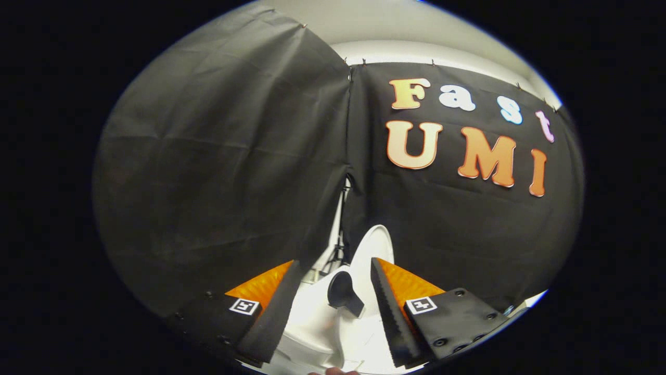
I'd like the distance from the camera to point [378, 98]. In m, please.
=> 1.058 m, roughly.
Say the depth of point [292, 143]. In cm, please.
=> It's about 78.6 cm away.
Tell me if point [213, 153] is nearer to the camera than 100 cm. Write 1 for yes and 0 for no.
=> 1
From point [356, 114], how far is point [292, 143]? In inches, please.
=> Close to 26.0 in.
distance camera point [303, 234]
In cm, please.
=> It's roughly 100.9 cm from the lens.
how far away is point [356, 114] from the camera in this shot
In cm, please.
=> Estimated at 116.2 cm.
